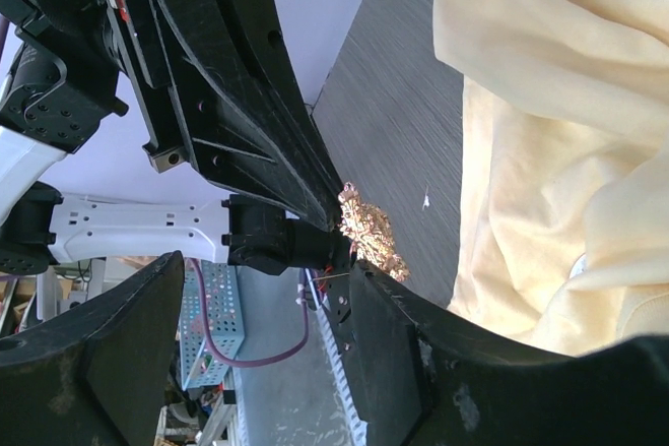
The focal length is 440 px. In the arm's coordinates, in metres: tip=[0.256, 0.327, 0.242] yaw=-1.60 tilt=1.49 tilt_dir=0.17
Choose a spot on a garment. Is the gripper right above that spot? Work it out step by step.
Garment: at (571, 41)
Going straight down, the gripper lands at: (604, 310)
Gap right in the picture ≈ 0.037 m, after correcting for the viewing angle (in raw pixels, the point is left of the landing spot)
Gap up in the picture ≈ 0.138 m
Picture right, in the arm's axes = (cos(yaw), sin(yaw)) = (cos(-1.60), sin(-1.60)) = (-0.029, -1.000)
Picture up, in the arm's axes = (-sin(yaw), cos(yaw)) = (1.000, -0.029)
Move = gap right × picture right + gap up × picture up = 0.037 × (-0.029, -1.000) + 0.138 × (1.000, -0.029) = (0.137, -0.041) m
Goal = tip + move = (0.256, 0.327) + (0.137, -0.041) = (0.393, 0.286) m
Distance to move = √(0.137² + (-0.041)²) = 0.143 m
Lined up (within 0.02 m)? 0.143 ≥ 0.02, so no
